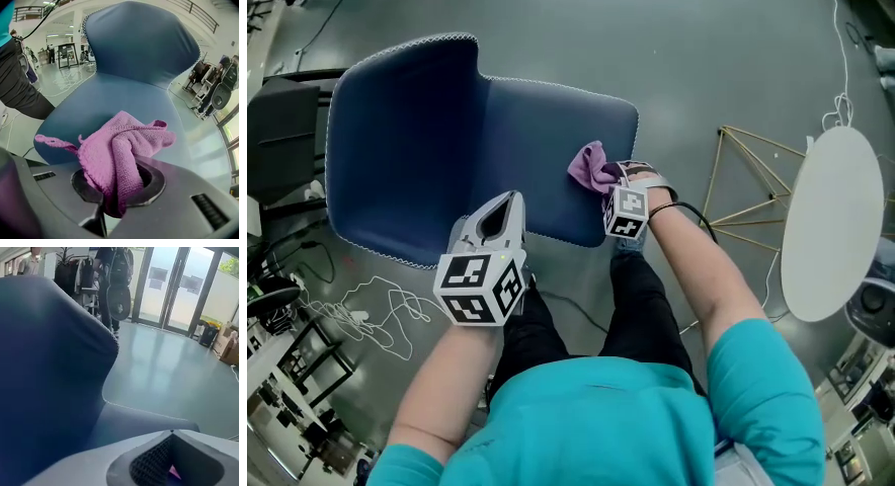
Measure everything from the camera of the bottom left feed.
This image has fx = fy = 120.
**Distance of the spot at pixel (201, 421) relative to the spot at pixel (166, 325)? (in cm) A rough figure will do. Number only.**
268

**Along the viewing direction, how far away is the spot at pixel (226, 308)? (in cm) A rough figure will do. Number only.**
189

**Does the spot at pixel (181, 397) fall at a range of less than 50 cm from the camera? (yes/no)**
no

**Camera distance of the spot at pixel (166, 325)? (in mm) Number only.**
2836

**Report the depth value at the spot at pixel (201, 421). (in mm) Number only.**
765

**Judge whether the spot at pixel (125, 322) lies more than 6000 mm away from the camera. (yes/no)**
no

